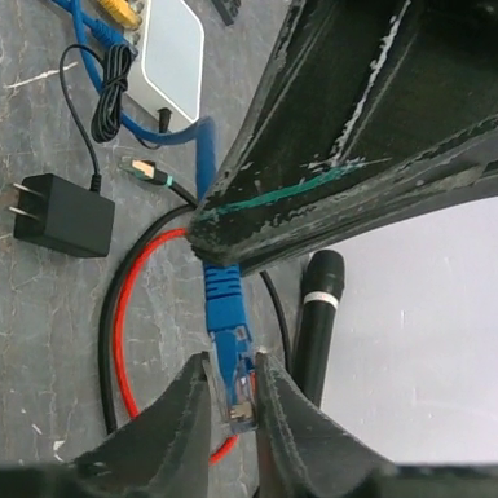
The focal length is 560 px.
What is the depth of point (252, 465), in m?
0.485
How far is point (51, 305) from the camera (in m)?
0.319
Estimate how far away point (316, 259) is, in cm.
62.2
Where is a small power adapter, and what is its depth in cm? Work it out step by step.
Pixel: (62, 211)
Edges: (19, 201), (111, 230)
Span in pixels = sqrt((111 - 19)^2 + (230 - 201)^2) = 96 px
True span ≈ 5.4 cm
Depth = focal length * true span / span in pixels = 560 * 5.4 / 96 = 31.5 cm
